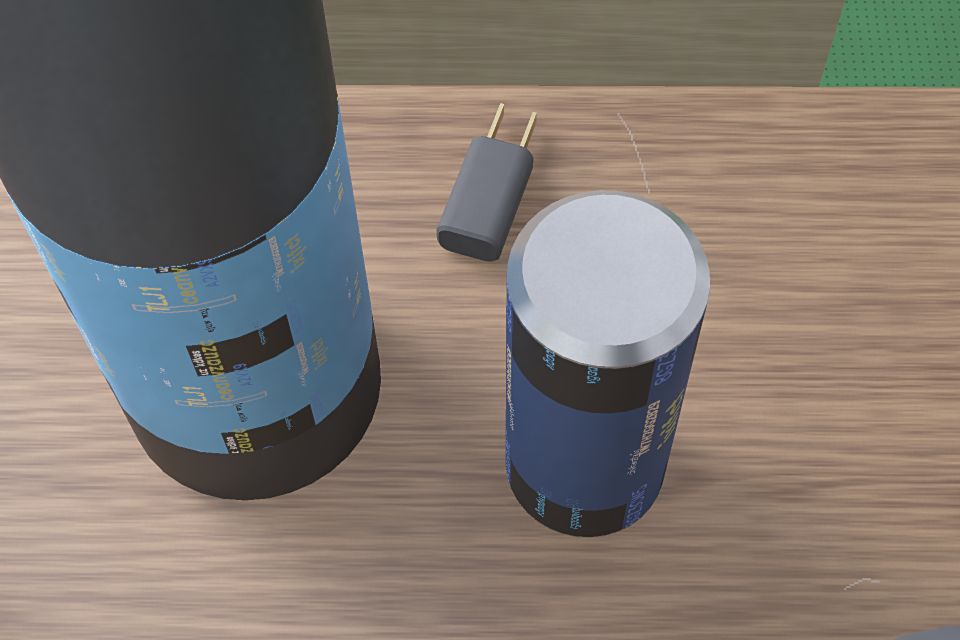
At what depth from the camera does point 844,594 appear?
491 millimetres

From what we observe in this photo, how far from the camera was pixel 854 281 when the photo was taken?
0.545 m

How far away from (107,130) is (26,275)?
0.807ft

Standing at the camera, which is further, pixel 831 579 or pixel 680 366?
pixel 831 579

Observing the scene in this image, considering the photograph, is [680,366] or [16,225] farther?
[16,225]

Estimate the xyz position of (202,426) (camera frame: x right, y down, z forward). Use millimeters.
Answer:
(-83, 32, 455)

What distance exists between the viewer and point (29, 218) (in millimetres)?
375

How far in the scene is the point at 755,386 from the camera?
0.526 meters

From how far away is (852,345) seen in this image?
20.97 inches

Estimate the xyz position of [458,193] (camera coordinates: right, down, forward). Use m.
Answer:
(-0.008, -0.045, 0.545)

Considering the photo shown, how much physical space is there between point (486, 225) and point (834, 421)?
0.138 metres

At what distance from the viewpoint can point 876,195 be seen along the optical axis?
0.562 metres

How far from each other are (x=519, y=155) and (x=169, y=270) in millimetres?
206

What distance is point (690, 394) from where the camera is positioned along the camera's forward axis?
1.721 ft

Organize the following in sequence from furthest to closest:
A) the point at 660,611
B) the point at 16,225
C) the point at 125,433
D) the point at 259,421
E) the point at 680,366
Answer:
the point at 16,225, the point at 125,433, the point at 660,611, the point at 259,421, the point at 680,366

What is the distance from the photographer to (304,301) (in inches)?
16.34

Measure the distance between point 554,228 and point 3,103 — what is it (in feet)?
0.478
